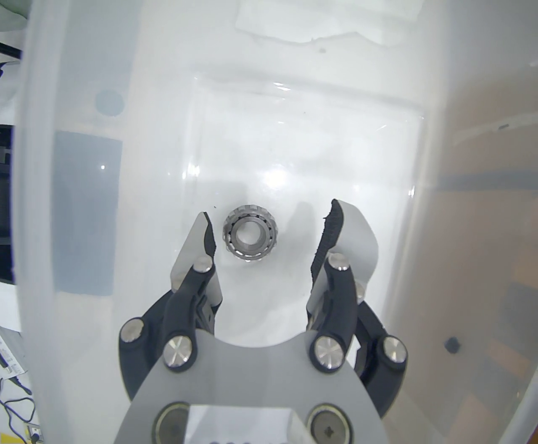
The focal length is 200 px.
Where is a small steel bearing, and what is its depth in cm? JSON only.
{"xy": [249, 231], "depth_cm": 13.7}
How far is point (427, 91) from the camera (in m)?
0.14
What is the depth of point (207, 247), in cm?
10.0
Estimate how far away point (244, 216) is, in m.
0.13
